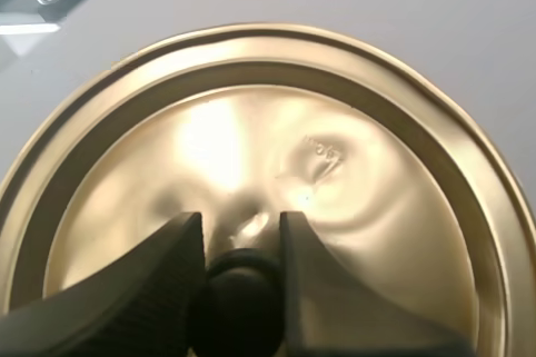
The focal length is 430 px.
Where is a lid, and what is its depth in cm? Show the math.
Pixel: (239, 124)
Endpoints: (18, 160), (534, 224)
Size in the image = sqrt((534 - 18)^2 + (224 - 160)^2) = 520 px
Real size: about 15.5 cm
Depth = focal length * real size / size in the image = 430 * 15.5 / 520 = 12.8 cm
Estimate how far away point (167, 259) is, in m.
0.094
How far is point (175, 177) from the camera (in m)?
0.137
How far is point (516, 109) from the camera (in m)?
0.256
